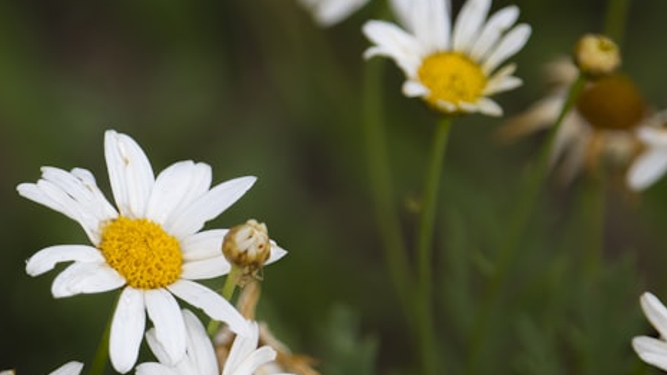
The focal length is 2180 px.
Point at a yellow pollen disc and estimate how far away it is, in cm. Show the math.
Pixel: (140, 252)
Edge pixels: (103, 228), (181, 276)
Apparent size = sqrt((181 - 103)^2 + (276 - 228)^2) = 92 px
Actual size ≈ 1.4 cm
Distance from the camera = focal length * actual size / apparent size = 2180 * 1.4 / 92 = 33.2 cm
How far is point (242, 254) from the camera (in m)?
0.326
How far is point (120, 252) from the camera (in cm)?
33.5
